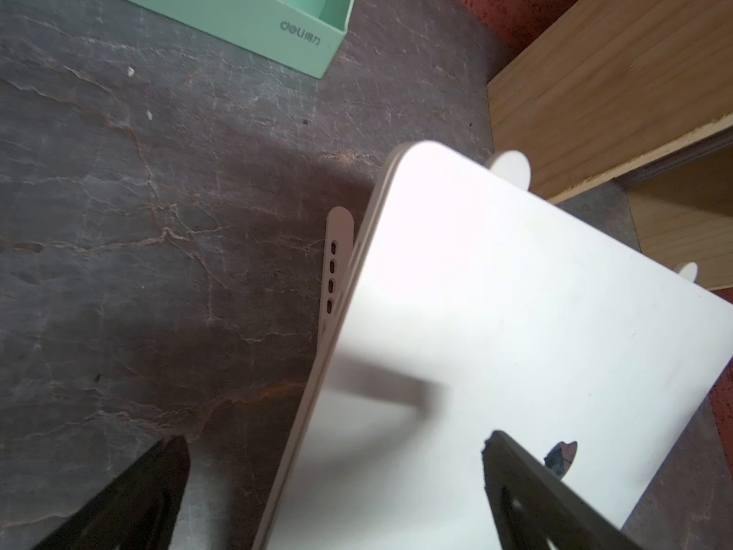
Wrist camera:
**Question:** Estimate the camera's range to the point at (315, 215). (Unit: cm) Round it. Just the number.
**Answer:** 23

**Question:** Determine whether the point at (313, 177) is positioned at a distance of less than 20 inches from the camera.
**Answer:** yes

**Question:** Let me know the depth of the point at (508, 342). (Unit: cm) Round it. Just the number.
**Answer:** 13

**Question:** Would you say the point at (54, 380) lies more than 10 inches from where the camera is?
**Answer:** no

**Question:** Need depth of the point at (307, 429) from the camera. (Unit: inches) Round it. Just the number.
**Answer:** 4

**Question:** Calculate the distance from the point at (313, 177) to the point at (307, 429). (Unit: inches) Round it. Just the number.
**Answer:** 7

